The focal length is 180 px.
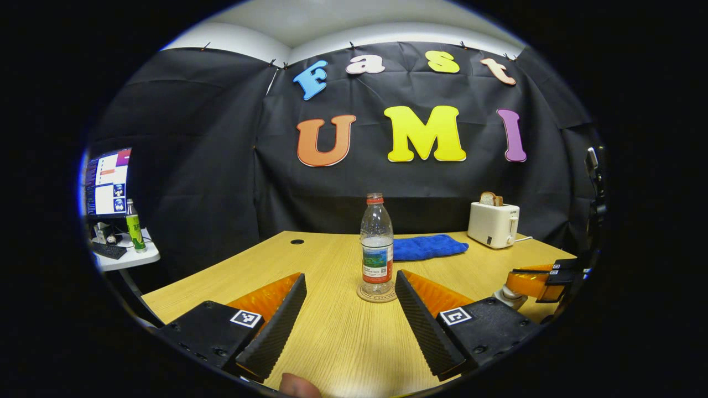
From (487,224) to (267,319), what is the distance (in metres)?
0.63

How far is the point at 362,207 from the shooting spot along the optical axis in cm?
69.1

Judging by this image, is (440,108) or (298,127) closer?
(440,108)

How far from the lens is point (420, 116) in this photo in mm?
611

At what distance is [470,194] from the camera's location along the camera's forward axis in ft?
2.01

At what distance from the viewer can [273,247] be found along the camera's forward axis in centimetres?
54.6

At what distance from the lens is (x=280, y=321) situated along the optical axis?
7.5 cm

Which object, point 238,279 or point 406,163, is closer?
point 238,279

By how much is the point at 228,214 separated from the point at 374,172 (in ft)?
2.32

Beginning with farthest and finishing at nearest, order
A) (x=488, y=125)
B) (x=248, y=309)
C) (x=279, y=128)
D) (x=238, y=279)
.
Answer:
(x=279, y=128) > (x=488, y=125) > (x=238, y=279) > (x=248, y=309)

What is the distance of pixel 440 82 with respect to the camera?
0.58 meters

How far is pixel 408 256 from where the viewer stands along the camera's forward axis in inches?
17.47

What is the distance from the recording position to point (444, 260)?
41.5 cm

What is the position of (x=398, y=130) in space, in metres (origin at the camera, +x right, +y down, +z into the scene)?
(0.181, -0.327, 0.630)

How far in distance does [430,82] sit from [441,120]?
0.855 ft

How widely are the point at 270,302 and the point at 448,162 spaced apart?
728 mm

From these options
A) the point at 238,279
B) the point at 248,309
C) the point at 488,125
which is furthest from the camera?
the point at 488,125

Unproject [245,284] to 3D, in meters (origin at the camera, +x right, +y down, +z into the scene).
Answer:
(-0.239, 0.208, 0.301)

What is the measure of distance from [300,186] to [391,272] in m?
0.57

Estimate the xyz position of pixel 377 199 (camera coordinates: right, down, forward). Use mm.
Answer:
(41, -6, 292)

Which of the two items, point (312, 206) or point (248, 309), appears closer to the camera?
point (248, 309)

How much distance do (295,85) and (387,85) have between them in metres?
0.54

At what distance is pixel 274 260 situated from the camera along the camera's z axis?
0.45m
